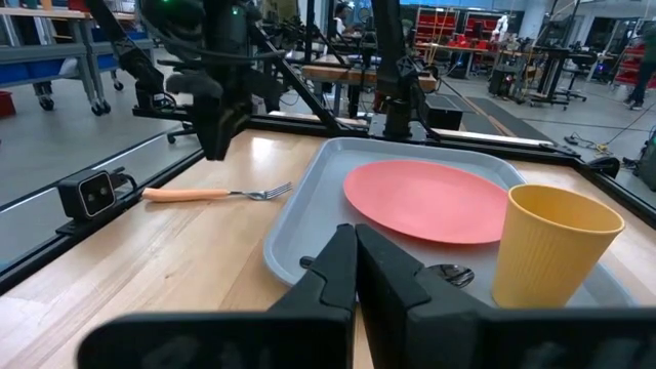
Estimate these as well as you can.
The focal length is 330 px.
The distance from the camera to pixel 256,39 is 72.3 centimetres.
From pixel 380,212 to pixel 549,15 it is 552.0 centimetres.
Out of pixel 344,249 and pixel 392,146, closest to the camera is pixel 344,249.
